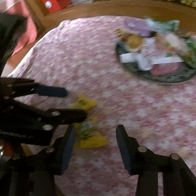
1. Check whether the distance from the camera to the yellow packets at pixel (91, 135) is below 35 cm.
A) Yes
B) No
A)
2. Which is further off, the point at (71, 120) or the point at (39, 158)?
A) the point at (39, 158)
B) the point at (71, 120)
B)
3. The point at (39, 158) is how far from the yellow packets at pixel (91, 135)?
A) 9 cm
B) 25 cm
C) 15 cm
A)
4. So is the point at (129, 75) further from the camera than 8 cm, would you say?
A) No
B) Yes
B)
